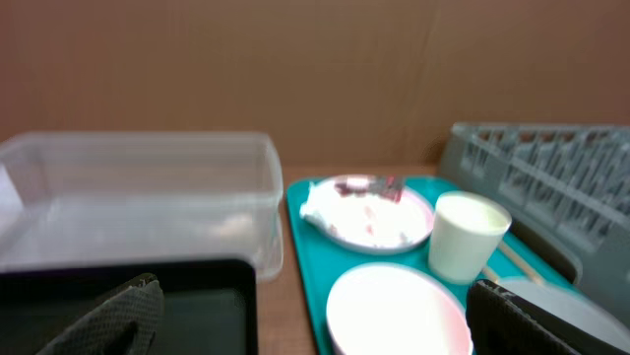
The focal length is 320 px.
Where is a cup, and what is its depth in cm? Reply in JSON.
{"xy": [456, 251], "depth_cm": 34.9}
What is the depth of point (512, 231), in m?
0.483
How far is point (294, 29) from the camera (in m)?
0.535
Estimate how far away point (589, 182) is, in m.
0.616
